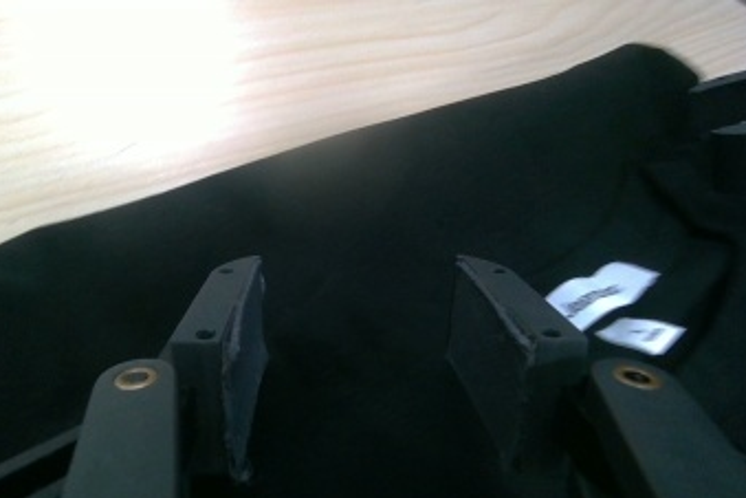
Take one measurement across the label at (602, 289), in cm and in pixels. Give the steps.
Real size ≈ 1.4 cm
Endpoints: (594, 273), (613, 308)
Apparent size = √((613 - 594)² + (308 - 273)²) = 40 px
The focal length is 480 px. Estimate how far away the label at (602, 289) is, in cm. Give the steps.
Depth = focal length · real size / apparent size = 480 · 1.4 / 40 = 16.8 cm
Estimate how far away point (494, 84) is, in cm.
23.8
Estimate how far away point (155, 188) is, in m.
0.157
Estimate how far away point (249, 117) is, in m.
0.185
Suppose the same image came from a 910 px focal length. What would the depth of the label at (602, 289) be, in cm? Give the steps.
Depth = focal length · real size / apparent size = 910 · 1.4 / 40 = 31.9 cm
